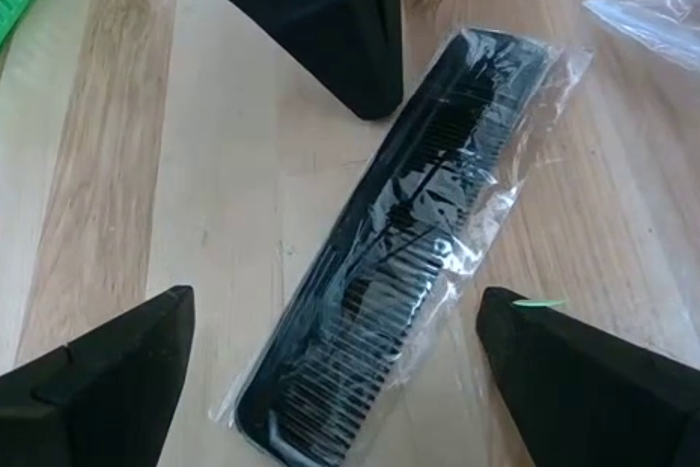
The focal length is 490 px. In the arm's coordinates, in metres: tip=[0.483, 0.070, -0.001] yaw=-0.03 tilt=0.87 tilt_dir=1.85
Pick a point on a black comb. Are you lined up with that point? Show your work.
Black comb: at (405, 252)
Where the gripper would land, going straight down: (355, 322)
Error right in the image ≈ 0.014 m
Error up in the image ≈ 0.017 m
Image right, in the arm's axes = (cos(yaw), sin(yaw)) = (cos(-0.03), sin(-0.03)) = (1.000, -0.030)
Image up, in the arm's axes = (-sin(yaw), cos(yaw)) = (0.030, 1.000)
Move = error right × image right + error up × image up = 0.014 × (1.000, -0.030) + 0.017 × (0.030, 1.000) = (0.015, 0.017) m
Target = tip + move = (0.483, 0.070) + (0.015, 0.017) = (0.498, 0.087) m
Length of the move = √(0.015² + 0.017²) = 0.023 m
Lined up (within 0.02 m)? 0.023 ≥ 0.02, so no
